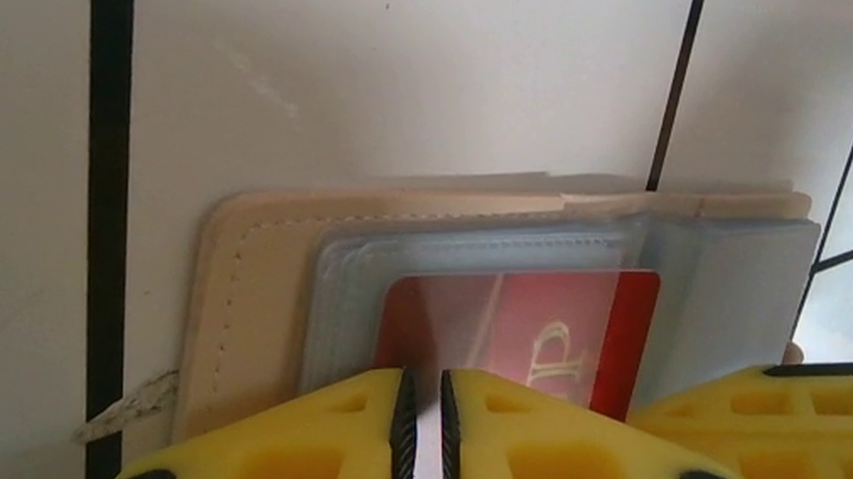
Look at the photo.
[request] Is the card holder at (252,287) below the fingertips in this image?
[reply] no
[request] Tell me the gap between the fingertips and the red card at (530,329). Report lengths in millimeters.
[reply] 20 mm
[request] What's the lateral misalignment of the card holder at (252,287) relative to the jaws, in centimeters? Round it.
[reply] left by 2 cm
